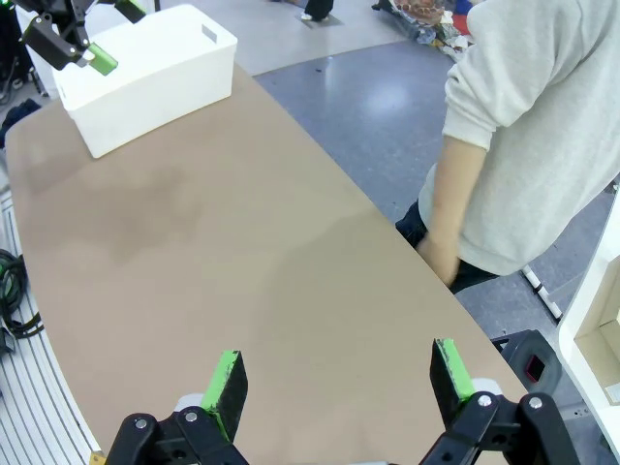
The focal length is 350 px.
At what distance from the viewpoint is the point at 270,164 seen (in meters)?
0.598

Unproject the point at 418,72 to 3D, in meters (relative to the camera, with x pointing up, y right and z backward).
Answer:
(1.180, 0.818, -2.150)

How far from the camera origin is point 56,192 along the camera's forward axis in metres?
0.557

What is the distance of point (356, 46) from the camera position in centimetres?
220.3

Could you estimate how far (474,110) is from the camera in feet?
1.347

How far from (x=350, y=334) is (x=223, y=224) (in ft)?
0.830

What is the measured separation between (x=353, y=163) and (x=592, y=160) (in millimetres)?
1410

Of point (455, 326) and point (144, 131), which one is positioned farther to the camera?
point (144, 131)

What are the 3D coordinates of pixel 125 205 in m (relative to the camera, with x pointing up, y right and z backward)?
(0.064, -0.296, -0.548)

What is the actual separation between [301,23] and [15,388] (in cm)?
269.9

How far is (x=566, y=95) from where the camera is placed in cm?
34.6

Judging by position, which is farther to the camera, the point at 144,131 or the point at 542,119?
the point at 144,131

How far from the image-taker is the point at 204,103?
25.32 inches

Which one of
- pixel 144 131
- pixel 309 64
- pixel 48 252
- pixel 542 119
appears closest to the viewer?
pixel 542 119

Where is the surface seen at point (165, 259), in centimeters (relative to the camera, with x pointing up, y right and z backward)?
(-2.4, -20.4, -51.0)

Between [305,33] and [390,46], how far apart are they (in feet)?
2.092

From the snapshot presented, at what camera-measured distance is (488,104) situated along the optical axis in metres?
0.385

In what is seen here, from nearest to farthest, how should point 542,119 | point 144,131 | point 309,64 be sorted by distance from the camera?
point 542,119, point 144,131, point 309,64

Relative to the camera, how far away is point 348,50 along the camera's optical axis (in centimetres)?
219.7

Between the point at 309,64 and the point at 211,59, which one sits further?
the point at 309,64

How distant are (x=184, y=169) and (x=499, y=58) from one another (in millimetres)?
517

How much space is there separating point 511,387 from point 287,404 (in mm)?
334

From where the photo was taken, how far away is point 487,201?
541 millimetres
